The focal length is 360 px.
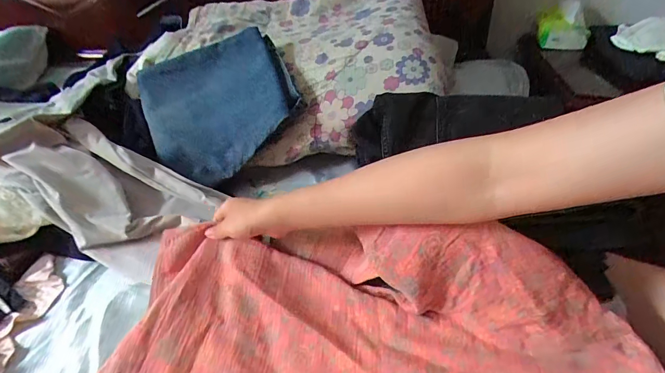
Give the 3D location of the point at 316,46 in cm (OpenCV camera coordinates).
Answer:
(-2.7, -23.3, 60.4)

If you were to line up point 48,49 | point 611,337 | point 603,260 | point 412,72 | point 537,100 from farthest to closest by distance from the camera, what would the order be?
point 48,49, point 537,100, point 412,72, point 603,260, point 611,337

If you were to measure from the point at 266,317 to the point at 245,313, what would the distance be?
0.080ft

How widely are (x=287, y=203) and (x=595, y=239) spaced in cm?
37.6

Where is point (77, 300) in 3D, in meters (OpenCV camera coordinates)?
(-0.309, 0.138, 0.441)

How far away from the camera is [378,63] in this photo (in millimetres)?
570

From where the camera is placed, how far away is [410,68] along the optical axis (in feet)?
1.816

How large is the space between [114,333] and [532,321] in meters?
0.437

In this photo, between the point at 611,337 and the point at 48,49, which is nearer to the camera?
the point at 611,337

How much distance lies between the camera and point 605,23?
2.872 ft

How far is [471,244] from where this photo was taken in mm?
347

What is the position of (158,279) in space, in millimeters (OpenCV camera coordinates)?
(-212, 113, 443)

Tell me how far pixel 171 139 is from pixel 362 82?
31.7 cm

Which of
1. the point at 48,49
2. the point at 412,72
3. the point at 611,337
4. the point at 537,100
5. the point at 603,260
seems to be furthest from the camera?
the point at 48,49

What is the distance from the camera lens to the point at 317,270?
43.2 cm

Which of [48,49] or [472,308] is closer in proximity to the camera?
[472,308]

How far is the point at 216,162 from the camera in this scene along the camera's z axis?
22.96 inches

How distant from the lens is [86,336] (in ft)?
1.329

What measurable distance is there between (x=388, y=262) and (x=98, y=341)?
331 mm

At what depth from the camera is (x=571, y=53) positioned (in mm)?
866

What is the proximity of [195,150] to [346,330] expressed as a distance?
1.224ft

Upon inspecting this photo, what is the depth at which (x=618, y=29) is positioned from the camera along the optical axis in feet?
2.832
